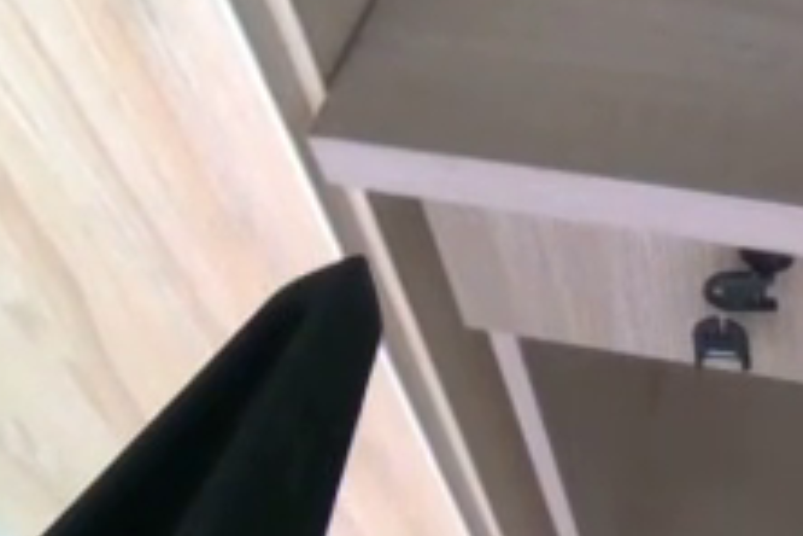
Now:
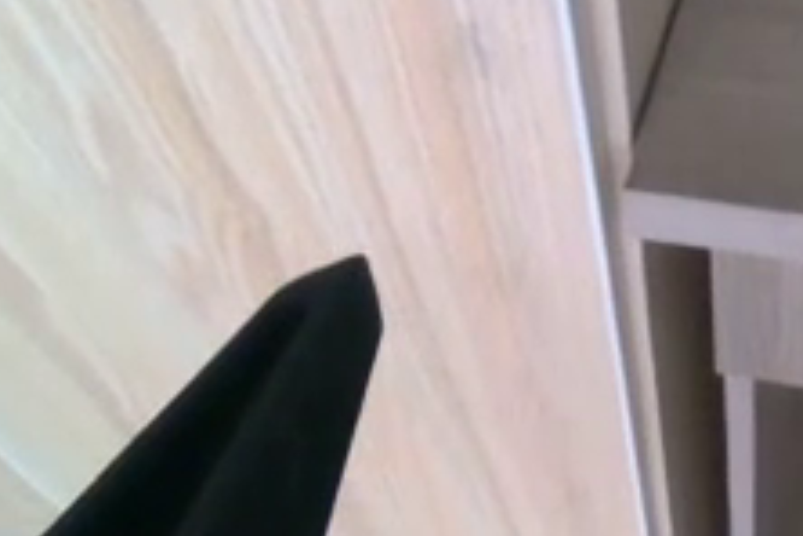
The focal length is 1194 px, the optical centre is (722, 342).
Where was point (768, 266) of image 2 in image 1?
[477, 215]
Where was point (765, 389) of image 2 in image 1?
[530, 346]
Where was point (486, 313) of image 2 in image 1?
[232, 264]
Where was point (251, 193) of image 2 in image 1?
out of view
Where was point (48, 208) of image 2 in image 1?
out of view
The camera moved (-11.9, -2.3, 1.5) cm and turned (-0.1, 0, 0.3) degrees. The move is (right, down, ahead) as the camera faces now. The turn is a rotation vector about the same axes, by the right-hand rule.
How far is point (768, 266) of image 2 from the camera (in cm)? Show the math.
In image 1: (477, 215)
Lens distortion: small
With the camera's turn undone = (477, 215) rotated by (0.1, 0, -0.3) degrees = (476, 214)
Shift in x = 476 − 768 = -292 px
Pixels from centre = 476 − 722 = -246 px
Depth = (focal length × move right − pixels from centre × move ahead) ÷ shift = (1194 × (-11.9) − (-246) × 1.5) ÷ (-292) = (-14208.6 − (-369)) ÷ (-292) = -13839.6 ÷ (-292) = 47.4 cm
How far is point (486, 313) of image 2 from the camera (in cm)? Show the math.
In image 1: (232, 264)
Lens distortion: small
With the camera's turn undone = (232, 264) rotated by (0.1, 0, -0.3) degrees = (232, 264)
Shift in x = 232 − 486 = -254 px
Pixels from centre = 232 − 722 = -490 px
Depth = (focal length × move right − pixels from centre × move ahead) ÷ shift = (1194 × (-11.9) − (-490) × 1.5) ÷ (-254) = (-14208.6 − (-735)) ÷ (-254) = -13473.6 ÷ (-254) = 53.0 cm
